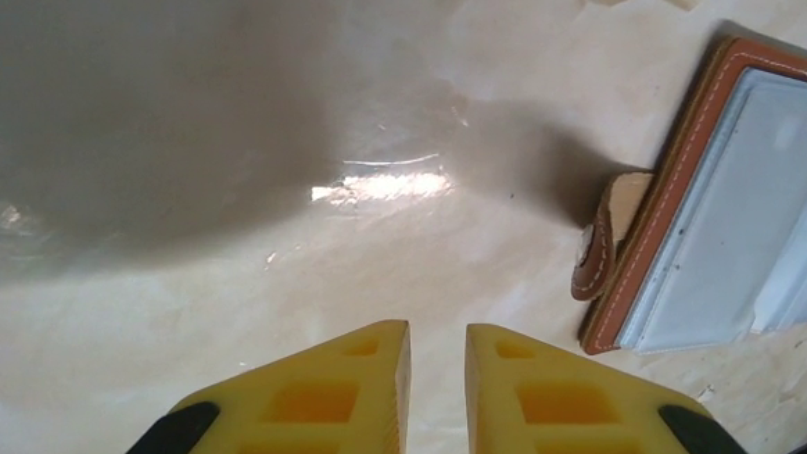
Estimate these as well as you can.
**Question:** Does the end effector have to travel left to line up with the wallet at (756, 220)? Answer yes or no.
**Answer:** no

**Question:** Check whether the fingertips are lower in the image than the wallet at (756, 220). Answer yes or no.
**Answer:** yes

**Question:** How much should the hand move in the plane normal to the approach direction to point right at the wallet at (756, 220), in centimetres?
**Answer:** right: 10.2 cm, down: 2.5 cm

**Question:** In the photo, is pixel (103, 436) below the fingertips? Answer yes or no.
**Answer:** yes

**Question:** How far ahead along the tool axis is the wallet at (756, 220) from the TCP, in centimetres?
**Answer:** 7.8 cm

